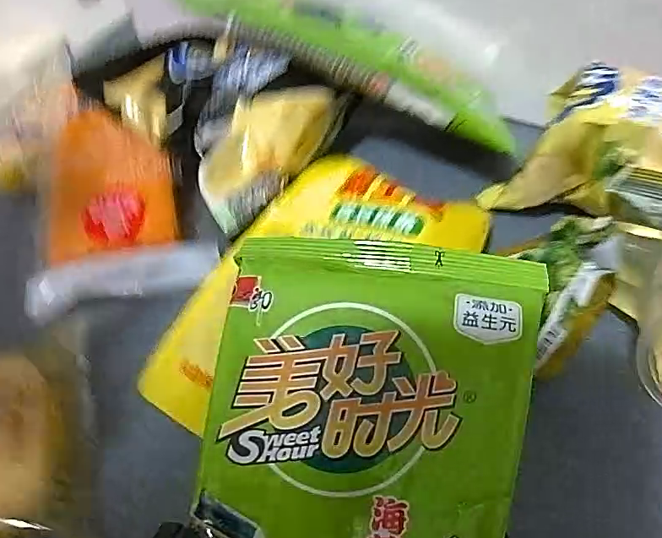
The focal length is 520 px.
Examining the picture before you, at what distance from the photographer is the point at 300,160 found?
0.198 meters

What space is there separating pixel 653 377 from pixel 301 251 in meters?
0.122

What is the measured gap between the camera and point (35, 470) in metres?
0.135

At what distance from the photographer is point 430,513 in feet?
0.272

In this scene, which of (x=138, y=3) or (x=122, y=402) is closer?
(x=122, y=402)

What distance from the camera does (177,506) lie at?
0.142 metres

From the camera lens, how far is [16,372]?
15.6 cm

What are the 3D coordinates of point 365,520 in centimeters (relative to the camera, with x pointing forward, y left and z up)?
(8.3, -0.6, -4.4)

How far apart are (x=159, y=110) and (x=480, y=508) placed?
18.1cm

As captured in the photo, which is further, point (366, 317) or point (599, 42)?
point (599, 42)

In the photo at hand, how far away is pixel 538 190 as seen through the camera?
0.180 meters

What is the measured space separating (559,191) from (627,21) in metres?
0.087

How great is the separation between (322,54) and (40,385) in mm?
154

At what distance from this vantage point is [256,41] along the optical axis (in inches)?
7.35

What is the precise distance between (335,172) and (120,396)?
11.3cm

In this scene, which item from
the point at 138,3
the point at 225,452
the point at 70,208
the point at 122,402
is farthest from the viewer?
the point at 138,3

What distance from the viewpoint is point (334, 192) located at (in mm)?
189

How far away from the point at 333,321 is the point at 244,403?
0.92 inches

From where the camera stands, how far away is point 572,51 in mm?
195

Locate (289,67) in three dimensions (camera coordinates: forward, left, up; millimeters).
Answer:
(189, 15, 79)

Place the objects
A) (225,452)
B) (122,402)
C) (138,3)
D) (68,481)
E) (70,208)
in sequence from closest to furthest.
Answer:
(225,452) → (68,481) → (122,402) → (70,208) → (138,3)

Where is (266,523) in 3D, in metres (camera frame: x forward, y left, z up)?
(0.085, 0.012, -0.045)

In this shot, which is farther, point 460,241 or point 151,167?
point 151,167
